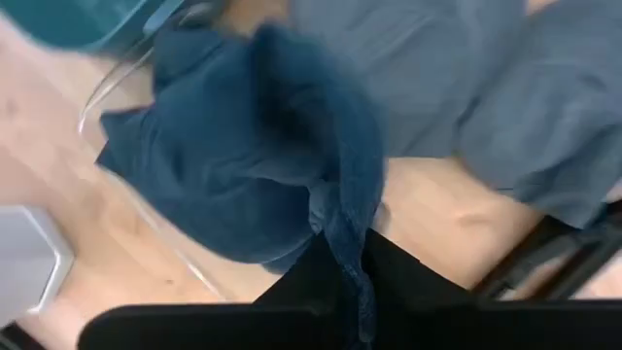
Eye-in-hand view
For the point at (113,245) versus the point at (373,16), closer to the camera is the point at (373,16).
The depth at the point at (431,19) is 28.5cm.
From the lens, the point at (61,263) is about 35.1cm away.
The point at (530,204) lies at roughly 33.3cm from the camera.
By my estimate, the point at (492,304) is 3.5cm from the camera.
The estimated depth of the point at (206,244) from the camera is 26.8cm.
The estimated distance from the point at (373,16) to the point at (113,245) is 37.8cm.
